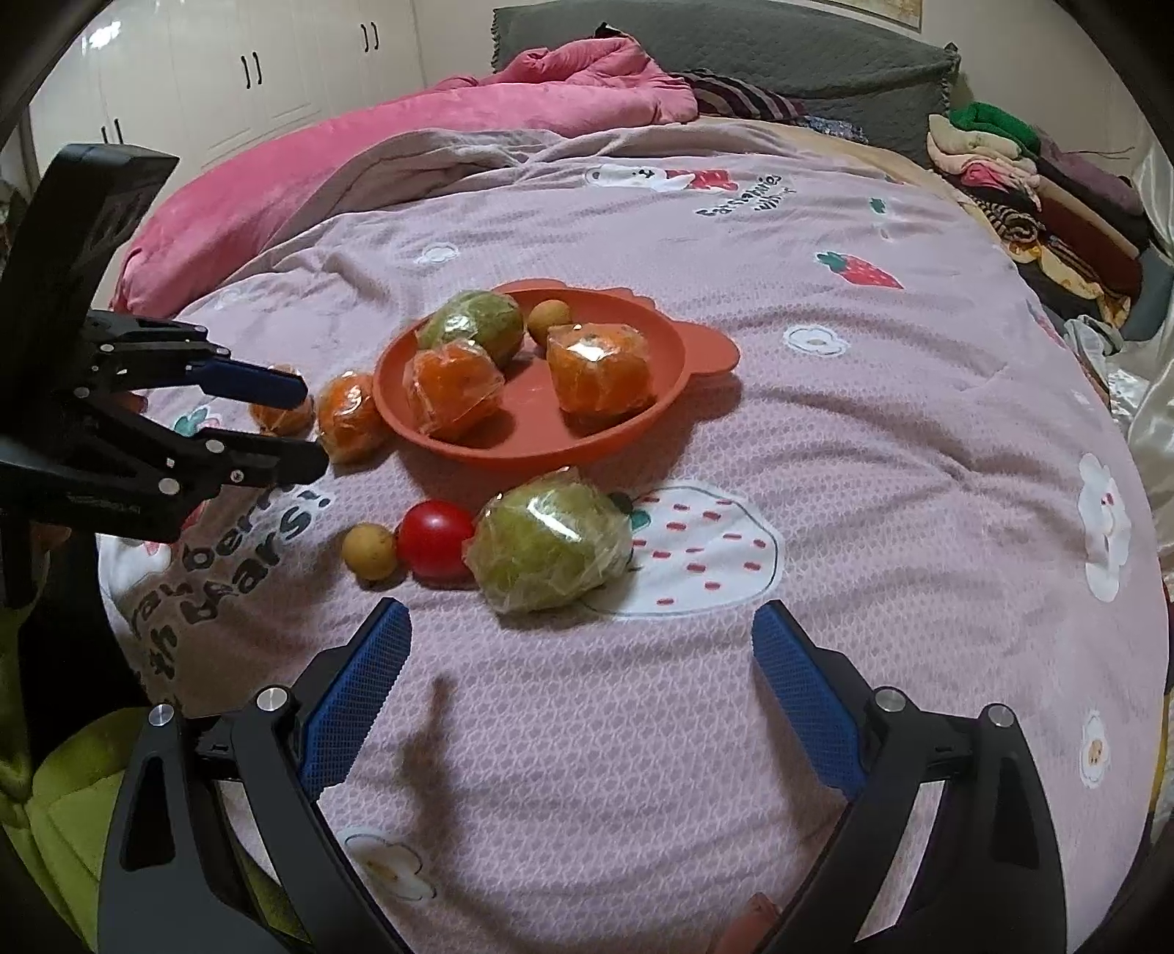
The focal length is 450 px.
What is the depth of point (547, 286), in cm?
24.8
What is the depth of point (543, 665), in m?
0.128
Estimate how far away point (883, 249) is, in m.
0.307
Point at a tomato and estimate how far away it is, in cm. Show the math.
Pixel: (436, 539)
Endpoints: (431, 585), (436, 500)
Size in the image = √((436 - 431)² + (585 - 500)²) = 85 px
Physical size ≈ 3.1 cm
Depth = focal length × physical size / size in the image = 450 × 3.1 / 85 = 16.4 cm
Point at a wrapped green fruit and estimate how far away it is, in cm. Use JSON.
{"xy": [551, 547], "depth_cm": 12.6}
